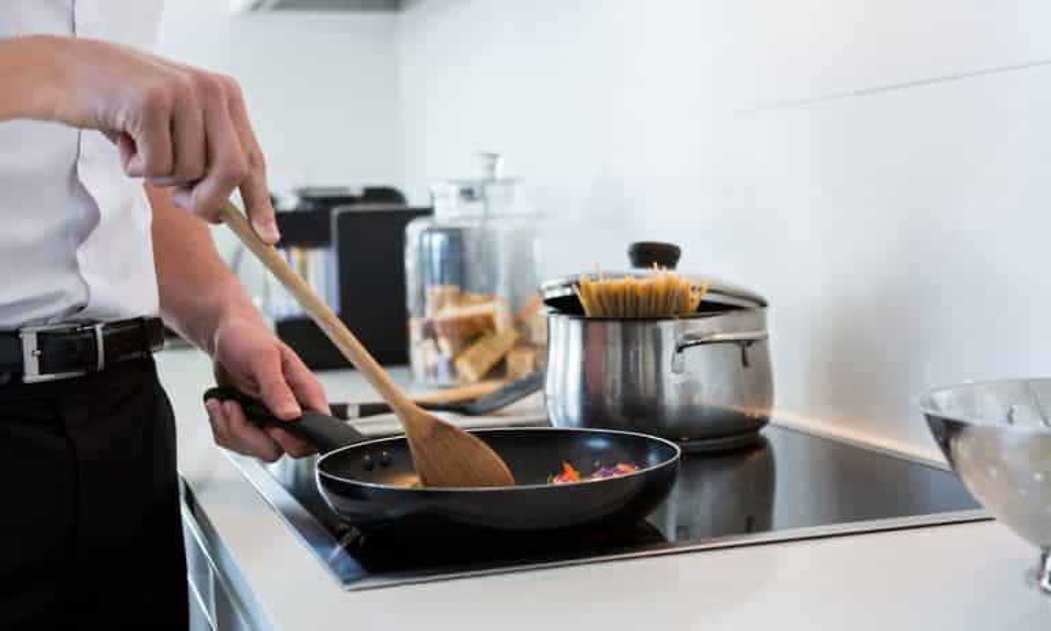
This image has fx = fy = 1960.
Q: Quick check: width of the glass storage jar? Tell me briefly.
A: It measures about 0.15 m.
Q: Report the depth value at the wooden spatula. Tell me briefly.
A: Close to 1.44 m.
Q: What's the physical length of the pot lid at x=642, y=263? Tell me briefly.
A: It's about 0.20 m long.
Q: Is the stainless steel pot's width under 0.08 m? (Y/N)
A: N
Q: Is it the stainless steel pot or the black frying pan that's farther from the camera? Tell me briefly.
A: The stainless steel pot, I'd say.
